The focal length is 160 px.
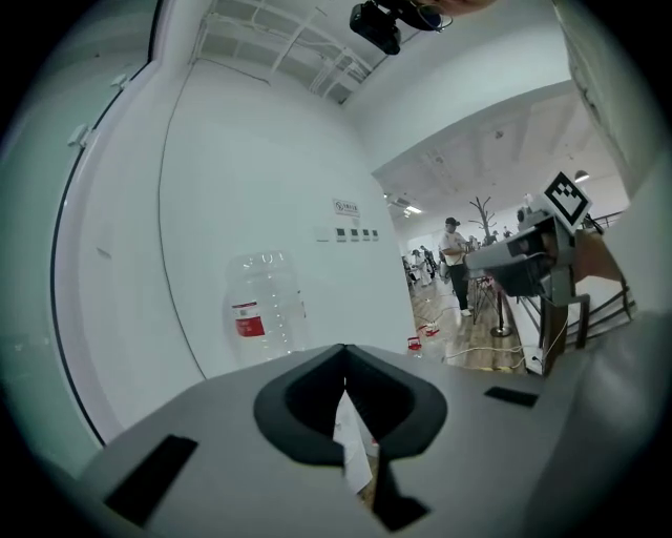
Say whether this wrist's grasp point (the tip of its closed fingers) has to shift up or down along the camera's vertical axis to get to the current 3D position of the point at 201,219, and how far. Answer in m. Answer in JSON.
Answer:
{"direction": "up", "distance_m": 0.250}

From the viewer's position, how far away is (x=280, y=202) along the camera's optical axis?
73.6 centimetres

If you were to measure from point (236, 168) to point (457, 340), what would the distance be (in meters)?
2.77

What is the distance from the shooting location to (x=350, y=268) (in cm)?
99.4

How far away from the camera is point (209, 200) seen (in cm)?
50.9

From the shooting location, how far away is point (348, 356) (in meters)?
0.10

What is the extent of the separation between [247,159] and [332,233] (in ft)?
2.03

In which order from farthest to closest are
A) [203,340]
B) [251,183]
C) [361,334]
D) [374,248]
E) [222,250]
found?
[374,248], [361,334], [251,183], [222,250], [203,340]

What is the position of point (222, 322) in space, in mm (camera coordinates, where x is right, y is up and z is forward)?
(-427, -192, 491)

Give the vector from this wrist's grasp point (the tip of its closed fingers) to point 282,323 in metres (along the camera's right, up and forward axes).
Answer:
(-0.172, -0.104, 0.332)

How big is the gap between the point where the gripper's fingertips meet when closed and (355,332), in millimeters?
897

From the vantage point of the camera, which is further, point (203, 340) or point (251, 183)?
point (251, 183)

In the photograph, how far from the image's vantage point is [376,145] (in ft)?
4.40

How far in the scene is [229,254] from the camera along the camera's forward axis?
0.55m

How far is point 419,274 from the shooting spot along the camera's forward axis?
4986 mm

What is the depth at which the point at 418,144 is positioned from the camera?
108.7 cm

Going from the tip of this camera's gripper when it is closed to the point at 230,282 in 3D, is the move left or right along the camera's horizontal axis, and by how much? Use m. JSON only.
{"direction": "left", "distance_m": 0.324}

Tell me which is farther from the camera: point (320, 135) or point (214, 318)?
point (320, 135)

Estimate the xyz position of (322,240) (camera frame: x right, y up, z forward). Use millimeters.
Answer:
(-87, 169, 883)

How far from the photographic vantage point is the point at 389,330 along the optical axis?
1.18 m

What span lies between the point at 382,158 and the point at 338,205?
842 millimetres

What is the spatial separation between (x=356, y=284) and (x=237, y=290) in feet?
2.40

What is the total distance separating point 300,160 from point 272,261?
778 mm

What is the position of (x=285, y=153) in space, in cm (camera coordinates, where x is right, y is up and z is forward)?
(-31.4, 68.6, 78.7)

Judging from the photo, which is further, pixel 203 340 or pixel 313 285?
pixel 313 285

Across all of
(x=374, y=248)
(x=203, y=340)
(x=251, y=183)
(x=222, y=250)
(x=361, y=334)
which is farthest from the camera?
(x=374, y=248)

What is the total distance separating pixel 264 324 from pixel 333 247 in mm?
622
